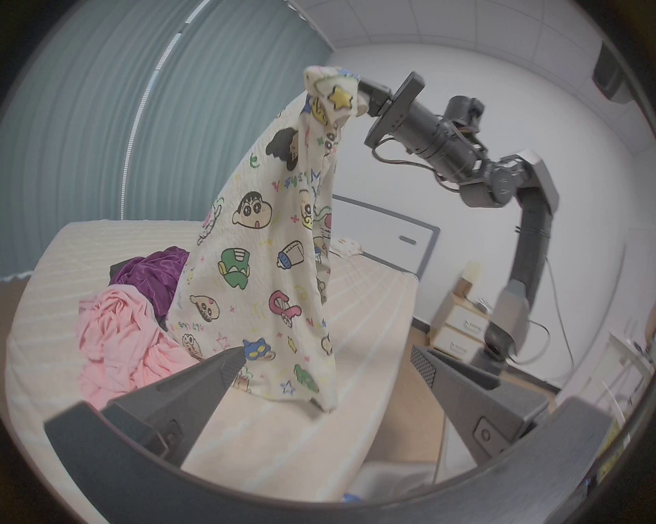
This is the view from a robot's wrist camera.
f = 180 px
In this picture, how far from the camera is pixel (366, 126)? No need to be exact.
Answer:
Roughly 1.5 m from the viewpoint.
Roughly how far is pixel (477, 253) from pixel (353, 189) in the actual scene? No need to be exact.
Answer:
Best guess: 1.2 m.
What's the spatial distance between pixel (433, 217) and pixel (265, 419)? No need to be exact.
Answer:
Roughly 1.6 m in a straight line.
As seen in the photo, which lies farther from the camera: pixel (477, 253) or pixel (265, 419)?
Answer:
Probably pixel (477, 253).
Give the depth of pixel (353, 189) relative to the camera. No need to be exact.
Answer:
1.6 m, roughly.
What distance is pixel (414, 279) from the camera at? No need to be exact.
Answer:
Around 1.3 m.
